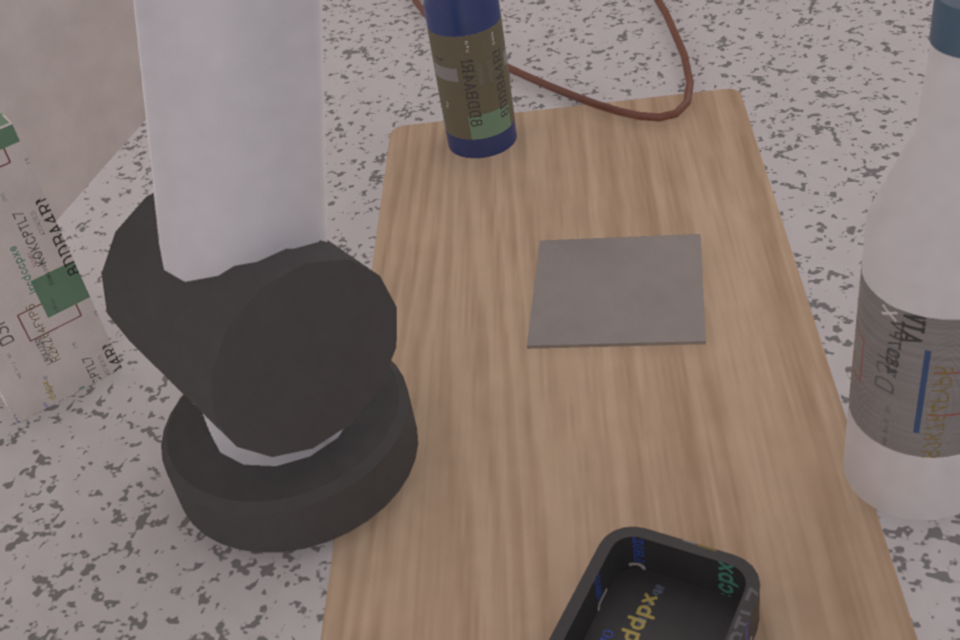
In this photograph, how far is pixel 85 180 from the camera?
3.486 feet

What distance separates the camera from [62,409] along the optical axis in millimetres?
641

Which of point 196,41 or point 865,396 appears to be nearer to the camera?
point 196,41

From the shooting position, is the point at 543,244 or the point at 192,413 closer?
the point at 192,413

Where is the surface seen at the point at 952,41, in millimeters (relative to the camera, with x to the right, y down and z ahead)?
(155, -92, 382)

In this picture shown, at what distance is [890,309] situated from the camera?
0.45 meters

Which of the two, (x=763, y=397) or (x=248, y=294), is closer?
(x=248, y=294)

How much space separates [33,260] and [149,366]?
0.09m

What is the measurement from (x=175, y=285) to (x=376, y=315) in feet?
0.28

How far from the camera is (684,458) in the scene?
55.1 cm

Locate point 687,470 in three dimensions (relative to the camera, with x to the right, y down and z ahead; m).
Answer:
(0.097, 0.071, 0.545)

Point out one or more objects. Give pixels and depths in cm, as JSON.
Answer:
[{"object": "tile", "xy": [618, 292], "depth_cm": 64.9}]

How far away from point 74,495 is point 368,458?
167 mm

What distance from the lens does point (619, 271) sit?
663mm

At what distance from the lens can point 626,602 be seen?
49.0 centimetres

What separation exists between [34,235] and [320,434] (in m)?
0.20

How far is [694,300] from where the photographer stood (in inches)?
24.99

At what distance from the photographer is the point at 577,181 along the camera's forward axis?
743 mm
